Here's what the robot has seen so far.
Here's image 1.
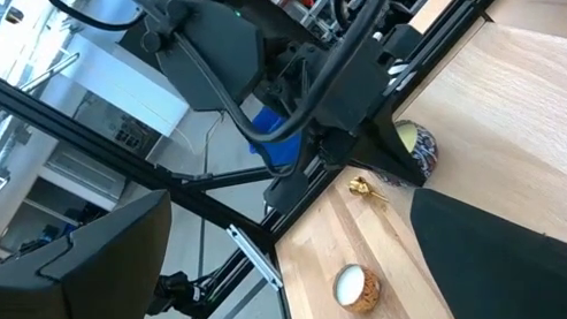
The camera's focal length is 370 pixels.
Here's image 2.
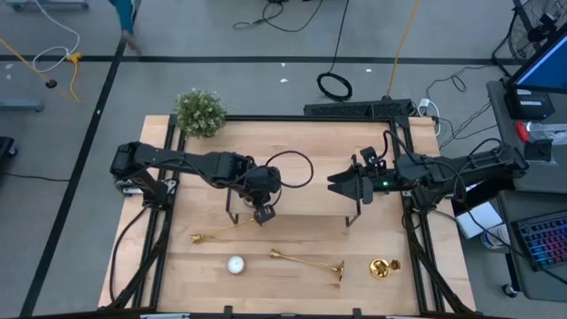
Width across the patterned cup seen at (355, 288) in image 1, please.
About 6.3 centimeters

